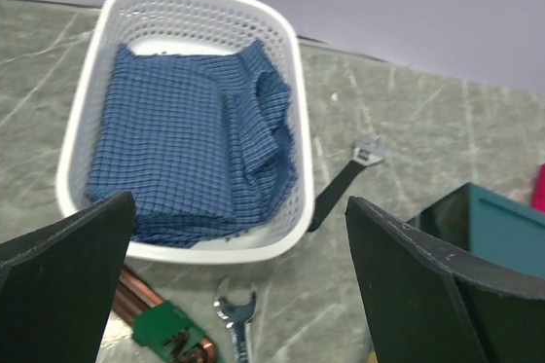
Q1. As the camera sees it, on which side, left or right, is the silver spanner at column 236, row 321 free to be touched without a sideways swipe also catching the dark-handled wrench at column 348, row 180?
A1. Left

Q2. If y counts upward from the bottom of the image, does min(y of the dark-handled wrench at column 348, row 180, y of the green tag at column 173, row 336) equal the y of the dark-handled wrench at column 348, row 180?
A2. No

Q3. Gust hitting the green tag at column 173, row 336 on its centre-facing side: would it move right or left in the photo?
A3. Left

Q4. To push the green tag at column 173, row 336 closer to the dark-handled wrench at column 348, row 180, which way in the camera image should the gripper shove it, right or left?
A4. Right

